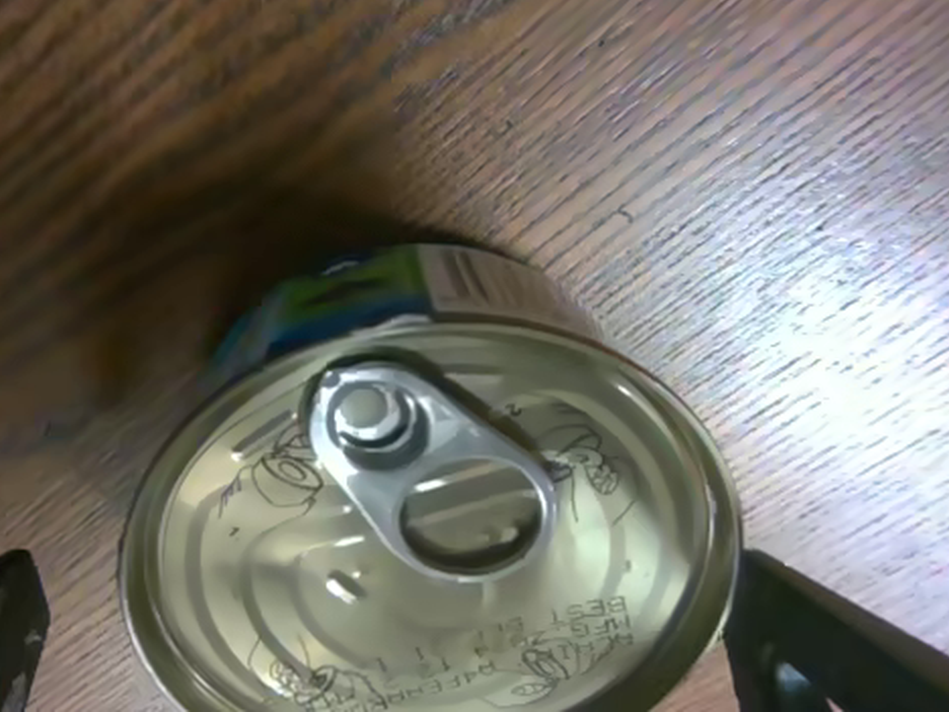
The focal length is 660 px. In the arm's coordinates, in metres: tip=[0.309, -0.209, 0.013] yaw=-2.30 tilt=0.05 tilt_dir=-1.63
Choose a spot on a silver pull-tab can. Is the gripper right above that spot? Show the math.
Silver pull-tab can: pixel (426, 530)
Where the gripper would land: (388, 586)
Error right in the image ~ 0.005 m
Error up in the image ~ 0.017 m
Image right, in the arm's axes = (cos(yaw), sin(yaw)) = (cos(-2.30), sin(-2.30)) = (-0.666, -0.746)
Image up, in the arm's axes = (-sin(yaw), cos(yaw)) = (0.746, -0.666)
Move = error right * image right + error up * image up = 0.005 * (-0.666, -0.746) + 0.017 * (0.746, -0.666) = (0.009, -0.015) m
Target = tip + move = (0.309, -0.209) + (0.009, -0.015) = (0.318, -0.224) m
Distance to move = sqrt(0.009**2 + (-0.015)**2) = 0.017 m
Lined up (within 0.02 m)? 0.017 < 0.02, so yes
